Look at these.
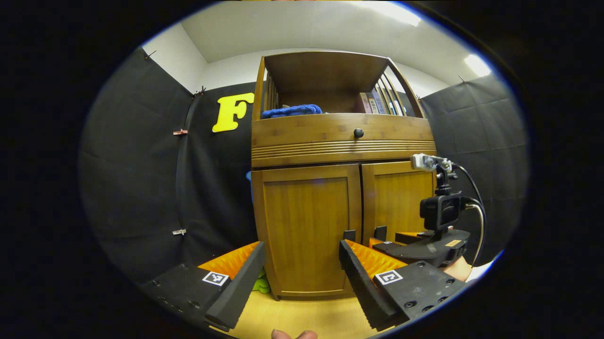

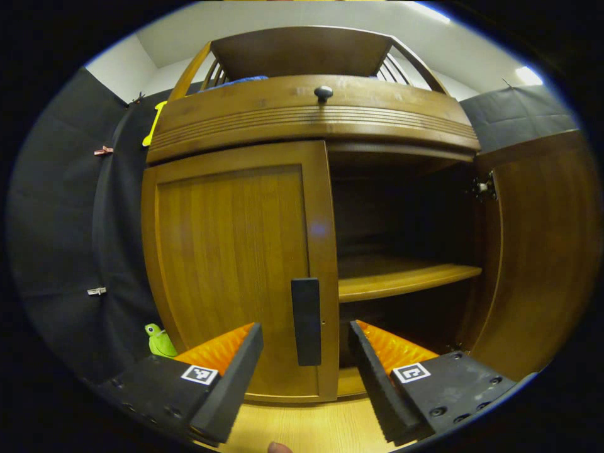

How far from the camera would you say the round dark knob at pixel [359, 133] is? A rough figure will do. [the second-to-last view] I'd say 34 cm.
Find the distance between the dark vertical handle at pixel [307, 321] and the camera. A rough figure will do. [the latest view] It's 20 cm away.
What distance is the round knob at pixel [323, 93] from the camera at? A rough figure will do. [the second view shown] Depth: 22 cm.
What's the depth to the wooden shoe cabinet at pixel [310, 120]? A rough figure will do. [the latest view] The camera is 23 cm from the wooden shoe cabinet at pixel [310, 120].
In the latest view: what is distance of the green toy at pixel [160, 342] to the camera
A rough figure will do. Somewhere near 33 cm.
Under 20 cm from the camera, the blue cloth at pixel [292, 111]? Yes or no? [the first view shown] no
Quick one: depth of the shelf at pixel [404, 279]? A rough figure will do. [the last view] Close to 27 cm.
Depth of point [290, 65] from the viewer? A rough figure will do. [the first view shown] Maybe 55 cm.
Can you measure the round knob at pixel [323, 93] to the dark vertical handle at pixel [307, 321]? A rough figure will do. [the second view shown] I get 33 cm.
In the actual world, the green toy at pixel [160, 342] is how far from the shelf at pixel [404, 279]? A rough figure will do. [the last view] Somewhere around 58 cm.
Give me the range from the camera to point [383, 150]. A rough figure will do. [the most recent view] Point [383, 150] sits about 24 cm away.
